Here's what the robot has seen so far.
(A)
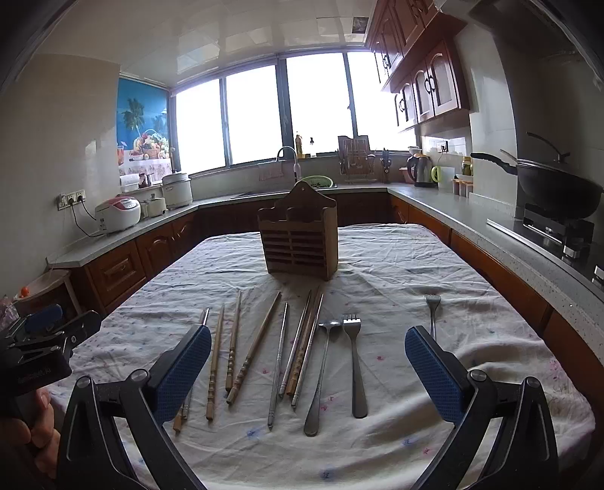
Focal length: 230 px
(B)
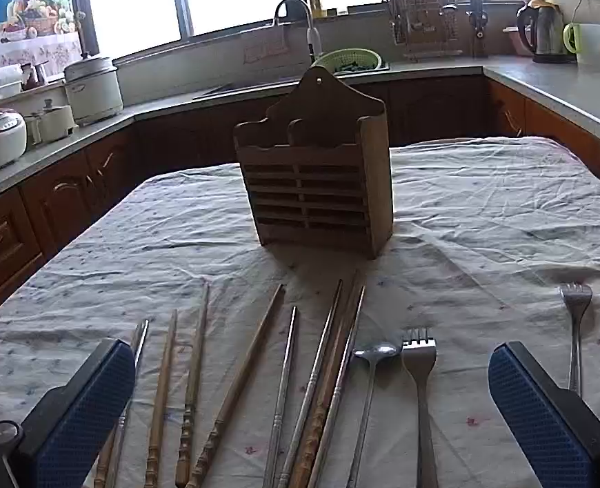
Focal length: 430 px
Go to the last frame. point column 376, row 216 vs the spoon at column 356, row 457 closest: The spoon at column 356, row 457.
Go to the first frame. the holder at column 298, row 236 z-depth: 17.5 in.
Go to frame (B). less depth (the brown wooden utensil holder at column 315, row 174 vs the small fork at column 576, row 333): The small fork.
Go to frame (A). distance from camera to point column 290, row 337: 12.0 in.
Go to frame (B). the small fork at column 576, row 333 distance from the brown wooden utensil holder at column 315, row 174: 10.9 in.
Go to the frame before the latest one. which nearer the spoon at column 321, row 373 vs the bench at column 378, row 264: The spoon.
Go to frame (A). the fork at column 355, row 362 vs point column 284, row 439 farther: The fork at column 355, row 362.
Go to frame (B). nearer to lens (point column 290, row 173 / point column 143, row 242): Point column 290, row 173.
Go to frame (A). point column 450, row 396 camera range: 2.4 in.
